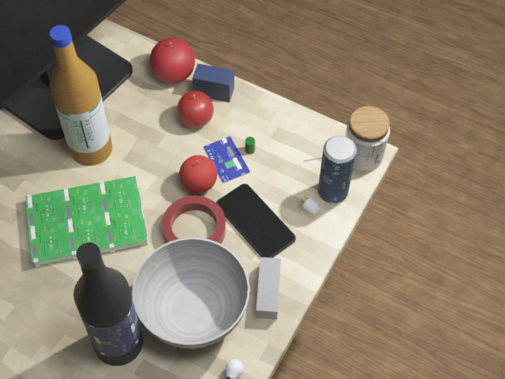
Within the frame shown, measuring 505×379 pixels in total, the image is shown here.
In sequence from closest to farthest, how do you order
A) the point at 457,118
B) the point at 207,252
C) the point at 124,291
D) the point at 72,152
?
1. the point at 124,291
2. the point at 207,252
3. the point at 72,152
4. the point at 457,118

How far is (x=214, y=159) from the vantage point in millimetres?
1504

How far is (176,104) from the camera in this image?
1569 millimetres

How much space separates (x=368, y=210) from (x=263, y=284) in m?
1.004

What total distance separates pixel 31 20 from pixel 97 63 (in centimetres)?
21.7

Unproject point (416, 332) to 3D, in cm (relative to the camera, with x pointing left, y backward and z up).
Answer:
(-40.7, -211.4, -35.6)

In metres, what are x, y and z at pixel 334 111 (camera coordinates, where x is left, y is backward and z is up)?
(-0.240, -2.474, 0.226)

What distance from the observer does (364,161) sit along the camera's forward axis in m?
1.463

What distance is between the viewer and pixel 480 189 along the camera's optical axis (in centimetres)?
233.8

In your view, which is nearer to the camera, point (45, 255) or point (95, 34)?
point (45, 255)

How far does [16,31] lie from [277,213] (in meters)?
0.525

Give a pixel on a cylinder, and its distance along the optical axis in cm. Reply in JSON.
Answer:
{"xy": [249, 145], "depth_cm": 148.8}

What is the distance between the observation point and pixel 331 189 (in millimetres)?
1416

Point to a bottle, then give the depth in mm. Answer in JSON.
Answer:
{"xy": [106, 309], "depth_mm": 1139}

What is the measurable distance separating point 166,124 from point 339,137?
348mm

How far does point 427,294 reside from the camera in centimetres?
216.9

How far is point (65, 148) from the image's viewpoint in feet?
4.974

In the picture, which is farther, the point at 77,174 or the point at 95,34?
the point at 95,34

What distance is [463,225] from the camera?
7.470 feet
